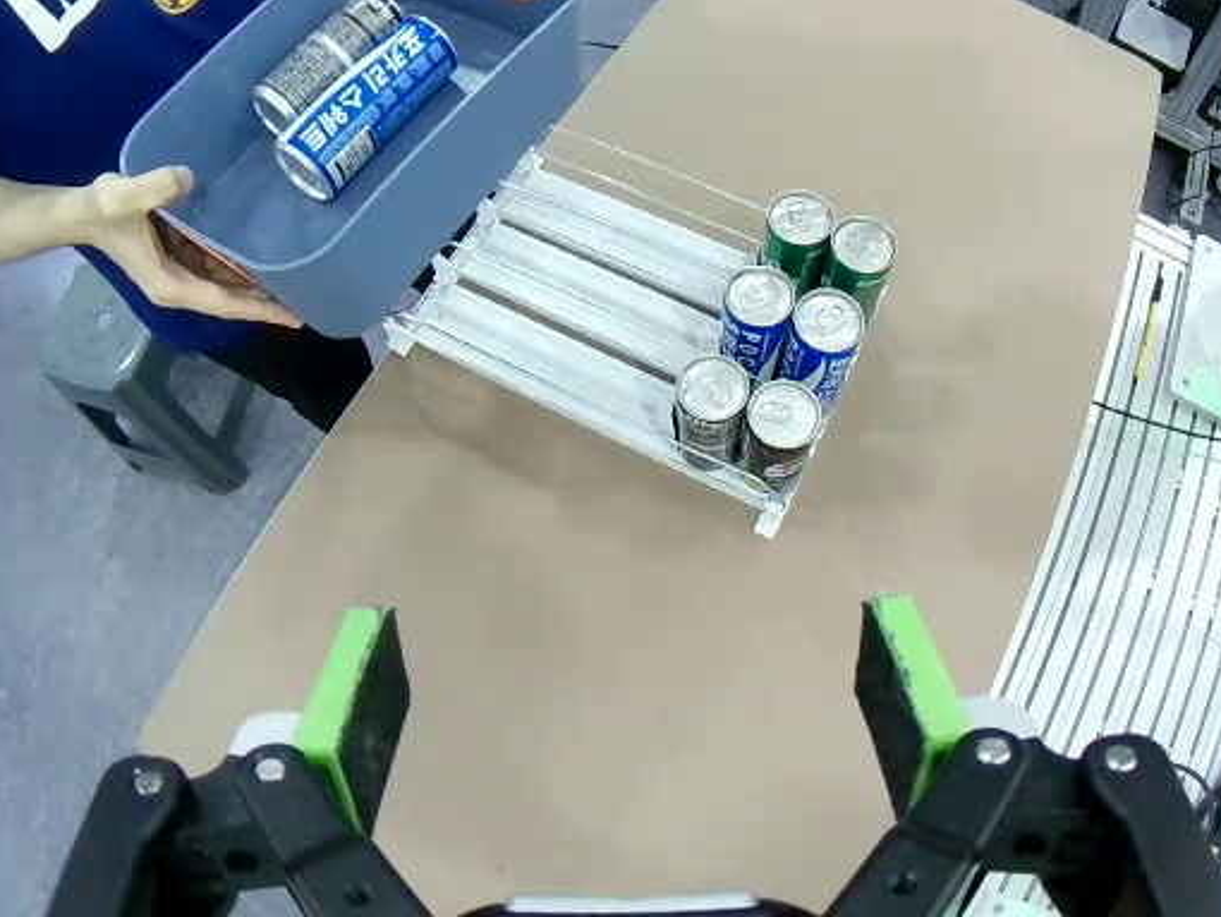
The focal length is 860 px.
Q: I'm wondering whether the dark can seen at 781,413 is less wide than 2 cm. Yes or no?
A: No
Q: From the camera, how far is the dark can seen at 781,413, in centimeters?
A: Approx. 59.3 cm
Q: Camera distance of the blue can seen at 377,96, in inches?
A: Approx. 21.1 in
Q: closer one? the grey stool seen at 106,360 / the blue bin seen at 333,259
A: The blue bin
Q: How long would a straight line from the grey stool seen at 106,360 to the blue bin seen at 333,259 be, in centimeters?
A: Approx. 112.9 cm
